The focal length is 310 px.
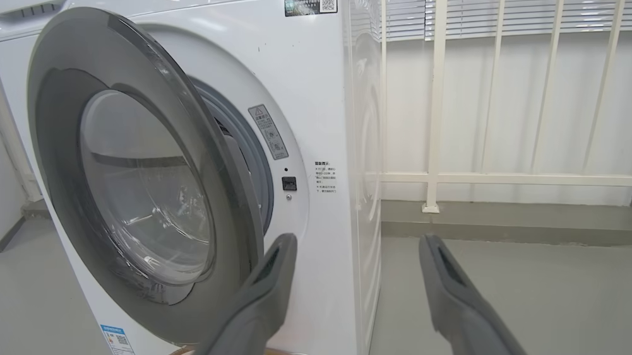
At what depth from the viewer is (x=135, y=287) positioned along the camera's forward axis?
0.59 m

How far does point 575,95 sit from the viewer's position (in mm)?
1240

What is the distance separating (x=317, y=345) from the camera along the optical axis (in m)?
0.57

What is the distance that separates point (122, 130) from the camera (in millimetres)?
549

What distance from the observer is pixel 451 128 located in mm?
1435

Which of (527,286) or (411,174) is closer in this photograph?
(527,286)

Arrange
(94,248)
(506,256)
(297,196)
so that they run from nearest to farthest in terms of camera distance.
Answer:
(297,196) < (94,248) < (506,256)

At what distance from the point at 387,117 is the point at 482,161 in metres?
0.47

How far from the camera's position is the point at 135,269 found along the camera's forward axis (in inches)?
23.63

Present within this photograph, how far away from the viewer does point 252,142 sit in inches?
20.15

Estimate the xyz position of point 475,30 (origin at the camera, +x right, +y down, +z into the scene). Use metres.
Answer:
(0.650, -0.601, 1.275)

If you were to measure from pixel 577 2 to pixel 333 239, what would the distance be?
1.37 metres

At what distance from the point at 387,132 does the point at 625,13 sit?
994 millimetres

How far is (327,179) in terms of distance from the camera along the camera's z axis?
0.47 meters

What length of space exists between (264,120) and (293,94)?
70mm

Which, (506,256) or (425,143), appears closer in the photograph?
(506,256)

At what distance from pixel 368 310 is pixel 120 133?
0.60 m

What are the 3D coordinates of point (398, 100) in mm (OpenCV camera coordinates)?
(386, -360, 1477)

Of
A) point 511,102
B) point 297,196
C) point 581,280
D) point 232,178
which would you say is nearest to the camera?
point 232,178

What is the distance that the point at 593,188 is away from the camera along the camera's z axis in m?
1.32

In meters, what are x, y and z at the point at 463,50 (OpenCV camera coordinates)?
(0.638, -0.552, 1.353)

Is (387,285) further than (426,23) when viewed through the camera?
No

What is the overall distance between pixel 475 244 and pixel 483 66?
775mm
